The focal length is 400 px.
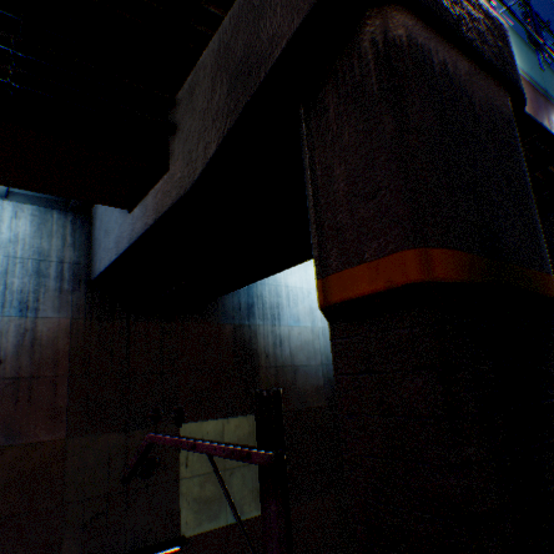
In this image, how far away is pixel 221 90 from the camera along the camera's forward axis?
5.76m

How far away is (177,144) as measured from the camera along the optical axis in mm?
6859

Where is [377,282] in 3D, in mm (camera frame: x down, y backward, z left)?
(65, -3954, -969)

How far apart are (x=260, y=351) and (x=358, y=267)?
33.5ft

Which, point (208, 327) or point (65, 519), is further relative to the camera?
point (208, 327)

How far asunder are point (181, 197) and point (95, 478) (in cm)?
778

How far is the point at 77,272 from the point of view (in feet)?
35.2

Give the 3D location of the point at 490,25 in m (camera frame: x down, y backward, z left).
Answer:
(-3.68, -6.12, -3.13)

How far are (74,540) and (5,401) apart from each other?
12.2 ft

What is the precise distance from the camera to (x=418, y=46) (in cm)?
454

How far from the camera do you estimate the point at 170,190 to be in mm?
6930

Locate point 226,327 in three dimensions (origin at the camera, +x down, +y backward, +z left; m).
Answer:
(1.72, -13.26, 1.73)

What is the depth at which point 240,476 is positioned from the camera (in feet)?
40.1

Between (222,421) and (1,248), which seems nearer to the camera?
(1,248)

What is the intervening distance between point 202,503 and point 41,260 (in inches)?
321

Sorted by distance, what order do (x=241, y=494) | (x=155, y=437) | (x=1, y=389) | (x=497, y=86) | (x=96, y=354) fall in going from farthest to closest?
(x=241, y=494) > (x=96, y=354) > (x=1, y=389) > (x=497, y=86) > (x=155, y=437)

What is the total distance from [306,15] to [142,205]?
4.93m

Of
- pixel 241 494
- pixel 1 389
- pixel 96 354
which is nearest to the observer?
pixel 1 389

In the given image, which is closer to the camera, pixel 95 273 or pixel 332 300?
pixel 332 300

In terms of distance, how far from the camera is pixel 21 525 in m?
8.61

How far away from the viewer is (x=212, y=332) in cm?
1289

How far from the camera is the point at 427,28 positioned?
190 inches

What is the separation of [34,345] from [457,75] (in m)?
10.3
